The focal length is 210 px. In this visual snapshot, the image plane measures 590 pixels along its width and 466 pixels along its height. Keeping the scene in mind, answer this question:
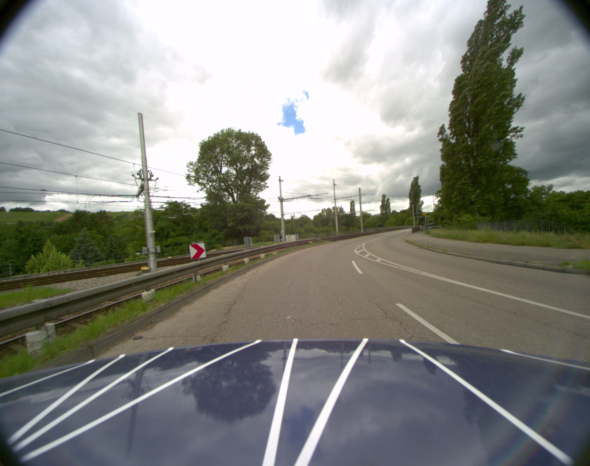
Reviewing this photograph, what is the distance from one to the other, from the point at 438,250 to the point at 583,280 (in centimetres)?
741

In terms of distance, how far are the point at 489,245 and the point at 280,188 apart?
89.8 feet

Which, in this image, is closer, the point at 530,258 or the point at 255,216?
the point at 530,258

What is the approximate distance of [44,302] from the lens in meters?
9.90

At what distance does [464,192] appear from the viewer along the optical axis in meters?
24.6

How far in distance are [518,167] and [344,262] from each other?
30.8 m

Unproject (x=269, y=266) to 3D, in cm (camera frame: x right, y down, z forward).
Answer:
(-130, 154, 1018)

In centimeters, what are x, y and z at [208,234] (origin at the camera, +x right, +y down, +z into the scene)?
(-1766, -11, 4158)

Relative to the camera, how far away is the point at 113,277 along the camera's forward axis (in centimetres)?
1493

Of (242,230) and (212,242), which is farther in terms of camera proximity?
(242,230)

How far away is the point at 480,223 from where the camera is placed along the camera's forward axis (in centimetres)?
1881

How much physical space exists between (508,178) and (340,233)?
90.8ft

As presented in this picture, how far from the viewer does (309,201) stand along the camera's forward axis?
3232 centimetres

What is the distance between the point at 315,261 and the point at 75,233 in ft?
312

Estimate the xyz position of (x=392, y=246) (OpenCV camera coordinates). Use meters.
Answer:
(8.25, 0.96, 17.82)

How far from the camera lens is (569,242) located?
411 inches

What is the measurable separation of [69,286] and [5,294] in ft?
7.85

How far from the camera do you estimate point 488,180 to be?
24459 millimetres

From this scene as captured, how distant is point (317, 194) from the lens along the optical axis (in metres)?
31.3

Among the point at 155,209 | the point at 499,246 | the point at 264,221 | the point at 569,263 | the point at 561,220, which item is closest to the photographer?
the point at 569,263

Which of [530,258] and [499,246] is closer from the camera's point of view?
[530,258]

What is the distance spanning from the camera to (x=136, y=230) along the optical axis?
47.4 meters

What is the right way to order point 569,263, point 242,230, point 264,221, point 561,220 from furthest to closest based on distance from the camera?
point 242,230
point 264,221
point 561,220
point 569,263
